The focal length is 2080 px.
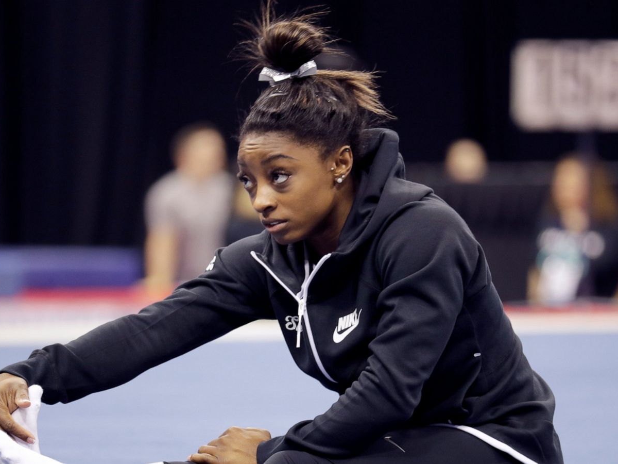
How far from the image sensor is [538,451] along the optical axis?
3852 millimetres

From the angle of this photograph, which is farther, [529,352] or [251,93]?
[251,93]

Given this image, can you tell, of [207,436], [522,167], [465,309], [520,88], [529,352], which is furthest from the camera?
[522,167]

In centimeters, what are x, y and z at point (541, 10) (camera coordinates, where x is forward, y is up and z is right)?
(1852, 197, 207)

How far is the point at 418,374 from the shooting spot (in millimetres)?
3553

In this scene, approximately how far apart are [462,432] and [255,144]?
0.65 metres

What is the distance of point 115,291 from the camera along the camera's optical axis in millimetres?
13850

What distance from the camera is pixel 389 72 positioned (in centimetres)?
1888

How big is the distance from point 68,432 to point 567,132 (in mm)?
12464

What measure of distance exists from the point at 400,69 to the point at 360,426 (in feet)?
50.5

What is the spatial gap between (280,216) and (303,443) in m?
0.43

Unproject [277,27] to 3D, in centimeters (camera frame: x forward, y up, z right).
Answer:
(400, 39, -6)

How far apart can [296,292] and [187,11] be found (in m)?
14.3

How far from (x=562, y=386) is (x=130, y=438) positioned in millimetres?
2537

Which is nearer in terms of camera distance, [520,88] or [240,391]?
[240,391]

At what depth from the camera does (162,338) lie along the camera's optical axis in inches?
164

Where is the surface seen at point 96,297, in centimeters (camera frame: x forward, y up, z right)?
(1322, -42, -135)

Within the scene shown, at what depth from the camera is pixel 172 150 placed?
18.2 meters

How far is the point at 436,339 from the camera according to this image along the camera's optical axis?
359cm

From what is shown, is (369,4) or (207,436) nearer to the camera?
(207,436)

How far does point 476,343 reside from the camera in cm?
379

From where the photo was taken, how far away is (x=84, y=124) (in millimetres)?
17435

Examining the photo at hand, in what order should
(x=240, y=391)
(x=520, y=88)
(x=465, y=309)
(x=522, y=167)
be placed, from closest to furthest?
(x=465, y=309) < (x=240, y=391) < (x=520, y=88) < (x=522, y=167)
